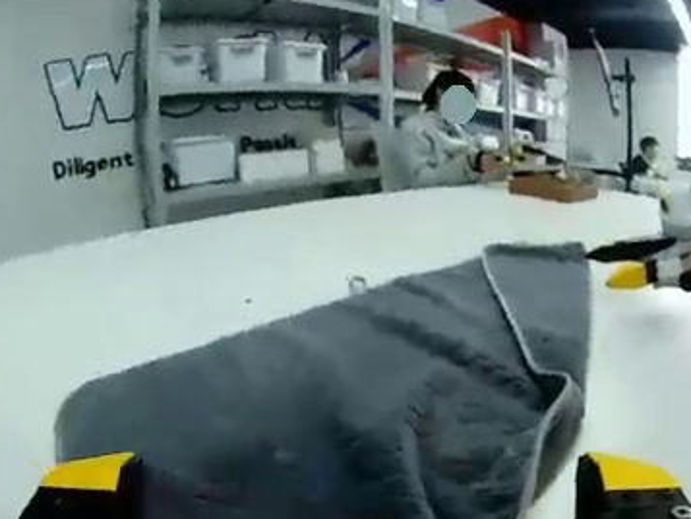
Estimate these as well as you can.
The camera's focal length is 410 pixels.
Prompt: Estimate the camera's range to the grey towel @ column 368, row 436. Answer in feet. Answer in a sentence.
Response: The distance from the camera to the grey towel @ column 368, row 436 comes out to 0.8 feet.

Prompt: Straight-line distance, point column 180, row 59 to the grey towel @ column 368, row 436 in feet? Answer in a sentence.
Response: The Euclidean distance from point column 180, row 59 to the grey towel @ column 368, row 436 measures 7.4 feet.

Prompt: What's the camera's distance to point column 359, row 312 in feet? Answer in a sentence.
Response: The z-distance from the camera to point column 359, row 312 is 1.4 feet.

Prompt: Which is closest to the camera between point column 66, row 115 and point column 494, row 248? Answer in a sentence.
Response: The nearer to the camera, of point column 66, row 115 and point column 494, row 248, is point column 494, row 248.

